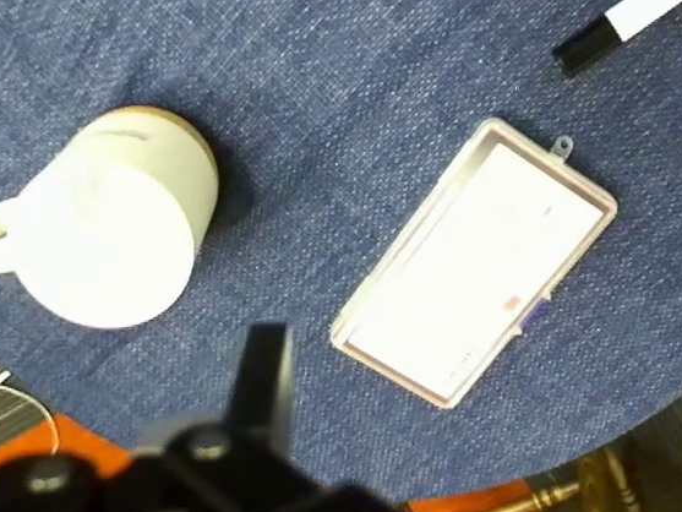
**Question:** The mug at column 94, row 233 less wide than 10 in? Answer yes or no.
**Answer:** Yes

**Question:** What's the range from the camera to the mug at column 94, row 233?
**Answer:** 424 mm

